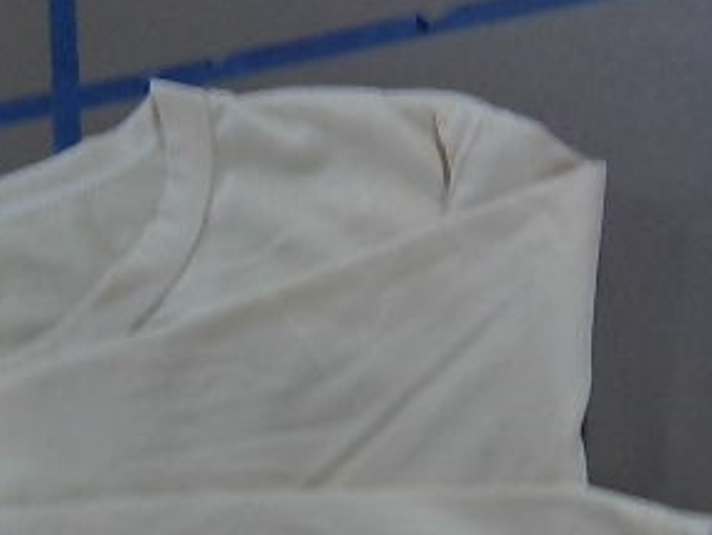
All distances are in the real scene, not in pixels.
Going straight from the spot at pixel 575,94 to the spot at pixel 543,85 covers 1.1 cm.
The distance from the camera to the spot at pixel 533,262 is 35.3 cm.
The spot at pixel 548,200 appears at a camera distance of 36.0 cm.
From the look of it, the spot at pixel 639,309 is 33.9 cm from the camera.
From the look of it, the spot at pixel 543,85 is 38.0 cm from the camera.
The depth of the spot at pixel 464,161 is 37.2 cm.
